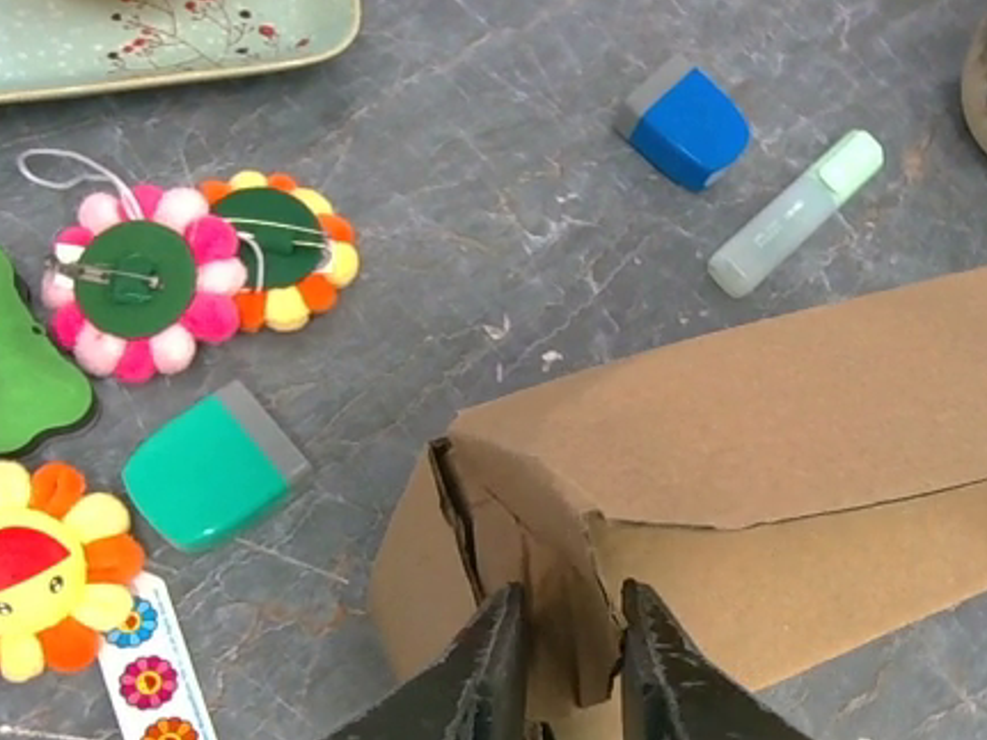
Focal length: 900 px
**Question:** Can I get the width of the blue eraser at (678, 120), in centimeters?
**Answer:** around 5.2cm

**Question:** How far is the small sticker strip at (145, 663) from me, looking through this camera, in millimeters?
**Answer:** around 295mm

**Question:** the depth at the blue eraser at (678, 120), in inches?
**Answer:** around 15.5in

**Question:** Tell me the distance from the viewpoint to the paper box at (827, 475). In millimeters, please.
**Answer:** around 144mm

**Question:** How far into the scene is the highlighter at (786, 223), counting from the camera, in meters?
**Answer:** around 0.404m

